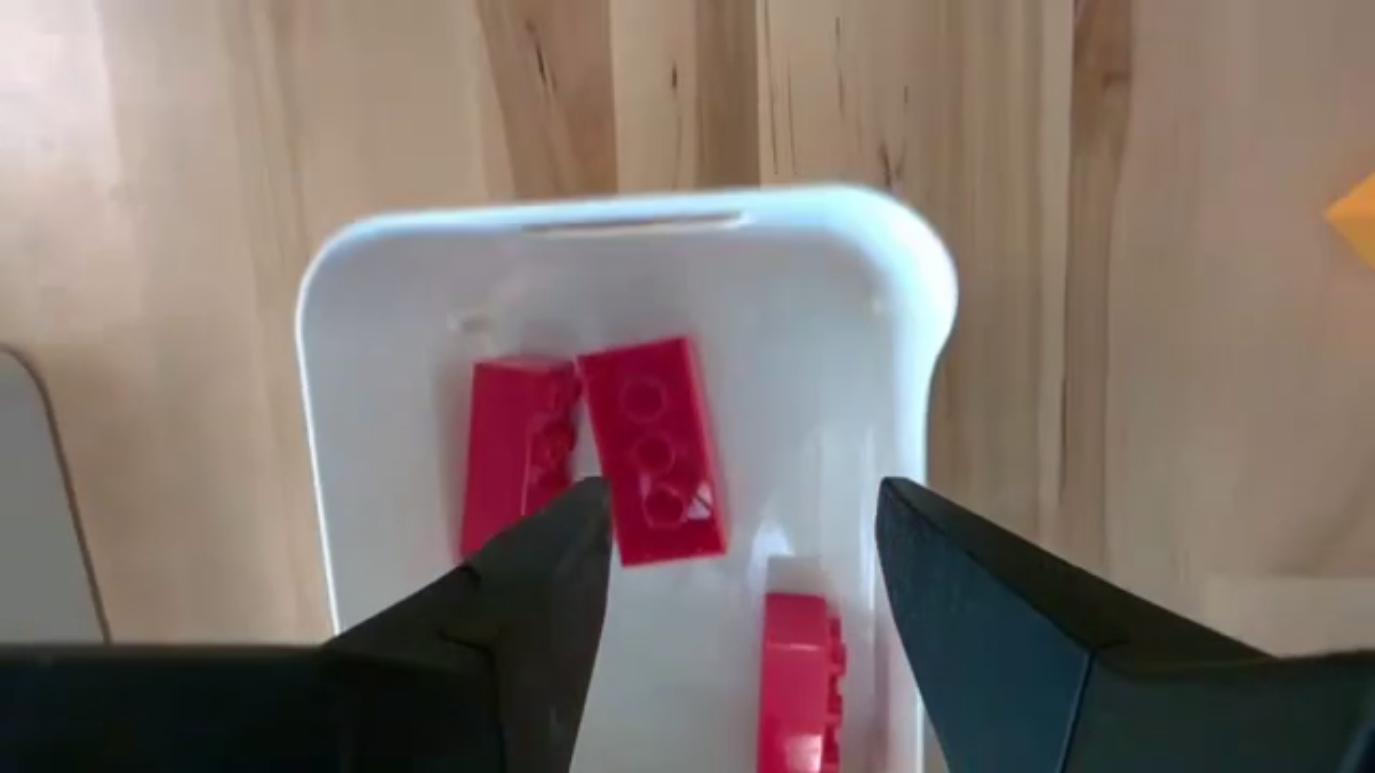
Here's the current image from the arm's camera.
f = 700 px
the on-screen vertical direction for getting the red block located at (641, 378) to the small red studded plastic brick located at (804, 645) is down
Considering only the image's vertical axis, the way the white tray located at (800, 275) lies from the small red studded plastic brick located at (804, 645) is up.
